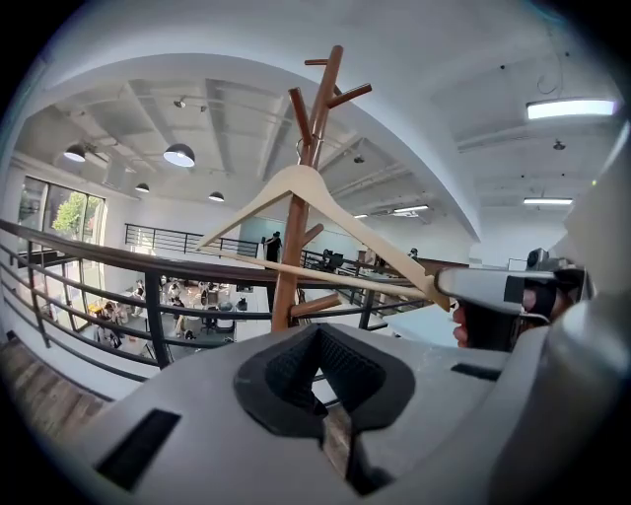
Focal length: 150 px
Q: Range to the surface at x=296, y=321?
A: About 9.2 in
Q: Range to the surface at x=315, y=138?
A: About 8.5 in
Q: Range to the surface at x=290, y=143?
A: About 131.9 in
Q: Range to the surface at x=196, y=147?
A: About 117.0 in
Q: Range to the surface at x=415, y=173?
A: About 57.0 in
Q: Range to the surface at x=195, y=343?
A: About 22.1 in
